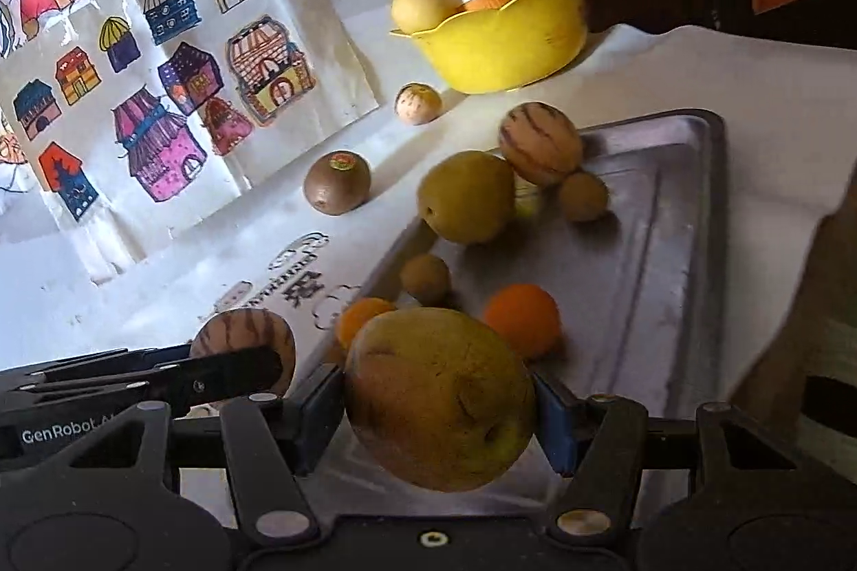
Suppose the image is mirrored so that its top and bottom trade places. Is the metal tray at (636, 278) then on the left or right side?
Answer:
right
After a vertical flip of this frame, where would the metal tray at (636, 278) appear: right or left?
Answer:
right
